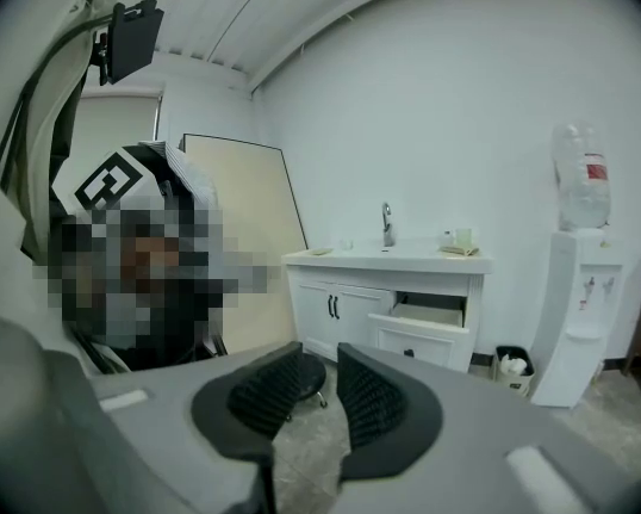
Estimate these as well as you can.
(1) What's the camera depth reading for the doors located at (338,315)?
Solution: Approximately 88.9 centimetres
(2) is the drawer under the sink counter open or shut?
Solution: open
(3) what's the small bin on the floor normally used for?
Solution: holding trash
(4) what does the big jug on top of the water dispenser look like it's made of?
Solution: It looks like clear plastic.
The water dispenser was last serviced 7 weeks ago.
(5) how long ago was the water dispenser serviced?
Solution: 7 weeks ago
